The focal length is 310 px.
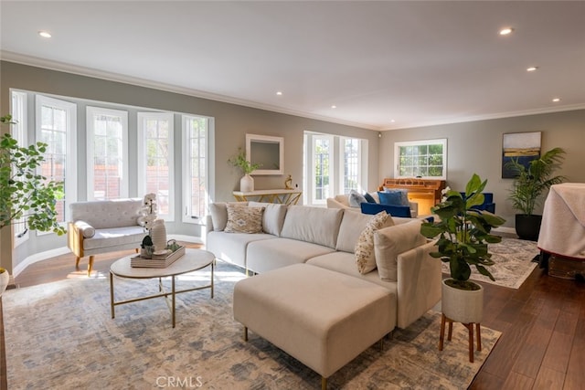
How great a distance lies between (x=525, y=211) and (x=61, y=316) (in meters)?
7.31

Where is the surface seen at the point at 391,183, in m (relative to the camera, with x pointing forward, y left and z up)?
(7.70, -2.49, 0.30)

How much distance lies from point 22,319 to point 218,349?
5.98 feet

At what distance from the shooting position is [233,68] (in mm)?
3732

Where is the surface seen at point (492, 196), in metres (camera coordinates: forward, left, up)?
(6.37, -4.15, -0.04)

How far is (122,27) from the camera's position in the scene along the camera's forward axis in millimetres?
2711

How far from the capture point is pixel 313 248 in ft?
10.7

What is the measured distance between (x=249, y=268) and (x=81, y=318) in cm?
162

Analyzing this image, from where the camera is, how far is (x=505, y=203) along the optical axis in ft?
21.2

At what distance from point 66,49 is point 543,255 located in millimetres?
6161

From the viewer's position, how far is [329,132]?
702 centimetres

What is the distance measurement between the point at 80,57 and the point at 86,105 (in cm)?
185

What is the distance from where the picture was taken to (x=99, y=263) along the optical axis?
421 cm

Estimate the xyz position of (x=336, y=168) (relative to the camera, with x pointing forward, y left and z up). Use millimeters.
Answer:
(8102, -1171, 700)

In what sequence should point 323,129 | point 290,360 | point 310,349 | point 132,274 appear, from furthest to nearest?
point 323,129 > point 132,274 > point 290,360 > point 310,349

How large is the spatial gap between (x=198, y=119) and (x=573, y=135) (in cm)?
694

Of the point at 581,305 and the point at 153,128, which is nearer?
the point at 581,305

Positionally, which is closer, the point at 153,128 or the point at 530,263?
the point at 530,263

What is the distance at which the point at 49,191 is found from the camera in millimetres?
2424

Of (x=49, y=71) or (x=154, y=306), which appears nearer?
(x=154, y=306)

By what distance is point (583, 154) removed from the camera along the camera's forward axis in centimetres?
564

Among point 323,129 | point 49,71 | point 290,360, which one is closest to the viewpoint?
point 290,360

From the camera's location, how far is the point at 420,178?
25.1 ft
